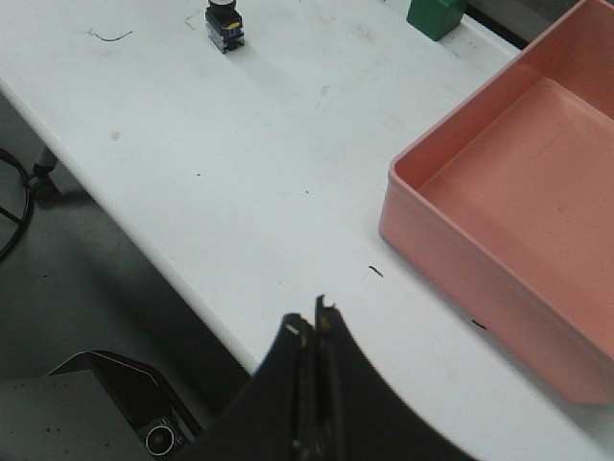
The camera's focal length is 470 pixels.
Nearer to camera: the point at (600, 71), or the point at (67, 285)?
The point at (600, 71)
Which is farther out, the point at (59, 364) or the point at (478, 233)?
The point at (59, 364)
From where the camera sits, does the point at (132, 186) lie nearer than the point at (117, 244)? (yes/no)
Yes
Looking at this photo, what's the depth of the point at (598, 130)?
515mm
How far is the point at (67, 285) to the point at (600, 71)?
1197mm
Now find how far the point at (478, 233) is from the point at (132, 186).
329mm
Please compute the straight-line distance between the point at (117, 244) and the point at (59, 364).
320mm
